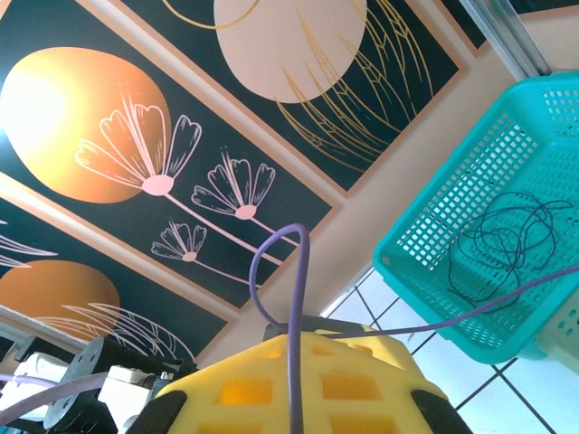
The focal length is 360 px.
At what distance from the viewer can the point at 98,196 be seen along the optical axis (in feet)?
2.12

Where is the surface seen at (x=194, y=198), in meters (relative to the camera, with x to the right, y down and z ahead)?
(-0.179, -0.042, 0.679)

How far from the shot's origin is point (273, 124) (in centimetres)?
64.9

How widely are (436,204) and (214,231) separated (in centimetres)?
41.1

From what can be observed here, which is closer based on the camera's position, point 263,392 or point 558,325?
point 263,392

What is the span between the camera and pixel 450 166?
535mm

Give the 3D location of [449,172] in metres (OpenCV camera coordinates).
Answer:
(0.241, -0.073, 0.537)

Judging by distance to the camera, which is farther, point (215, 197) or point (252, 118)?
point (215, 197)

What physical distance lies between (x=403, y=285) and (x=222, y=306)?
0.45m

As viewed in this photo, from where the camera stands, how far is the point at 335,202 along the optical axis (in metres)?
0.73

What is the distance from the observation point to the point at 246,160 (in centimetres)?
66.7

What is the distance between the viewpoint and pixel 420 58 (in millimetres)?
643

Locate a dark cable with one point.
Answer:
[507,235]

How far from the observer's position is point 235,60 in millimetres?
596

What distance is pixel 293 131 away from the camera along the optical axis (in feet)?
2.17

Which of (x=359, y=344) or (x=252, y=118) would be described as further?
(x=252, y=118)

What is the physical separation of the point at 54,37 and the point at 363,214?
611mm

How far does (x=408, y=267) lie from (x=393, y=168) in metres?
0.24
